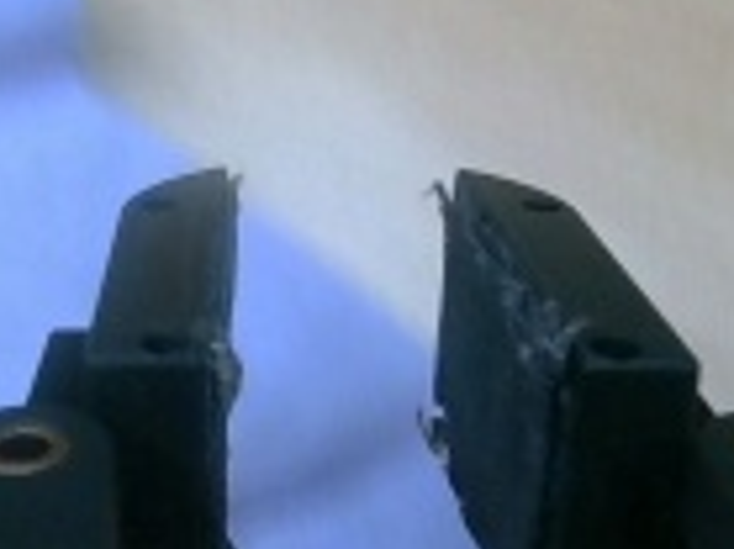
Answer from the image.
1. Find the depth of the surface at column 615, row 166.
The surface at column 615, row 166 appears at a camera distance of 20.3 cm.
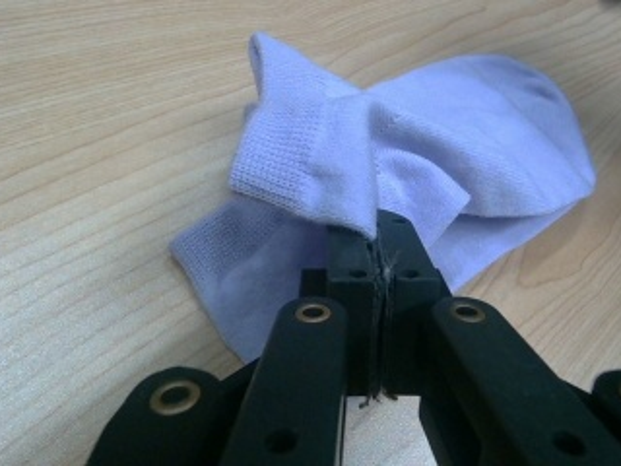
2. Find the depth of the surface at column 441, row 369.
The surface at column 441, row 369 appears at a camera distance of 6.7 cm.
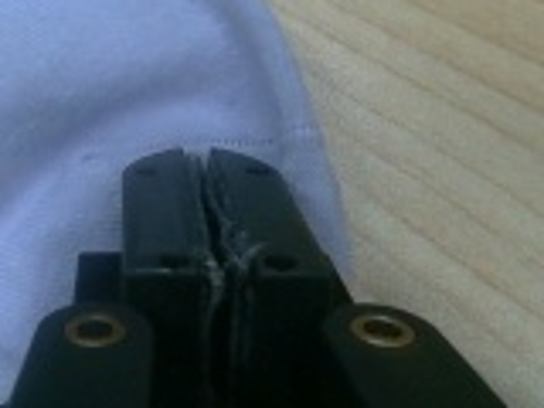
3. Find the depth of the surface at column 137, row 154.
The surface at column 137, row 154 appears at a camera distance of 9.8 cm.
